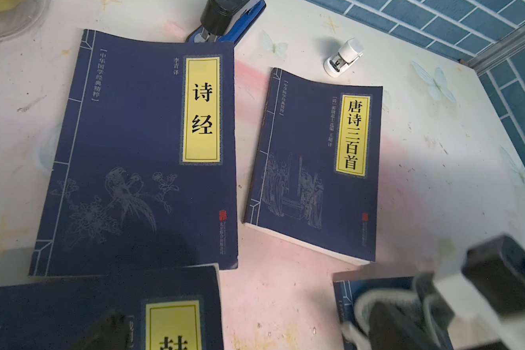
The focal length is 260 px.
Query: Which direction, right or left, must x grow across the image so that the book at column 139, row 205 gets a larger x than the blue stapler?
A) left B) right
Result: A) left
Query: To pan the camera from the book toward the blue stapler, which way should it not turn, right or left?
A) left B) right
Result: A) left
